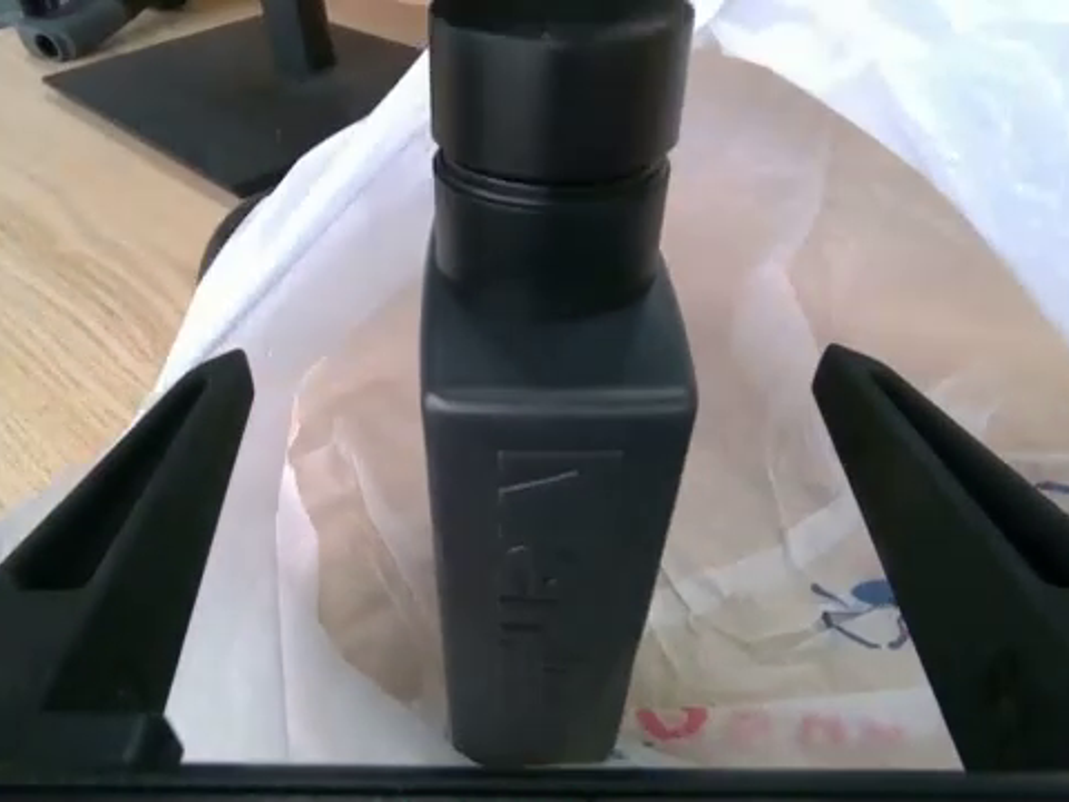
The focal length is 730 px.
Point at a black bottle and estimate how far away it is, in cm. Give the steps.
Position in the image: (560, 375)
Edges: (424, 383), (693, 383)
Apparent span = 693 - 424 = 269 px
Actual span ≈ 3.1 cm
Depth = focal length · actual span / apparent span = 730 · 3.1 / 269 = 8.4 cm
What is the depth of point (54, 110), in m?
0.441
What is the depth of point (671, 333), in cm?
9.0
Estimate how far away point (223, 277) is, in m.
0.156
